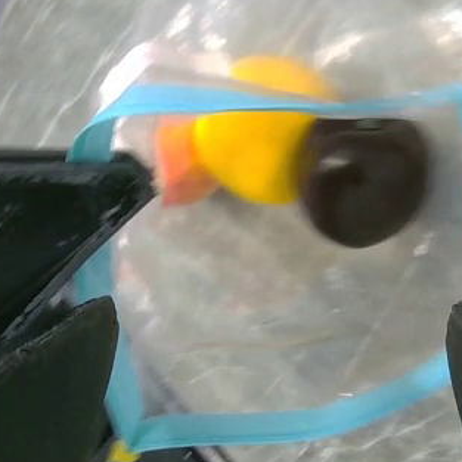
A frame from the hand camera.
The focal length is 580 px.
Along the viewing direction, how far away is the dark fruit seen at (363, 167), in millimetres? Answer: Roughly 240 millimetres.
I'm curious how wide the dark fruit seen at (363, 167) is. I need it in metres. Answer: Roughly 0.058 metres.
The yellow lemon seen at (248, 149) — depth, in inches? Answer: Roughly 11.1 inches.
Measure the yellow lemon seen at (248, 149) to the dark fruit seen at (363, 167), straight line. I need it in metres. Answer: Roughly 0.068 metres.
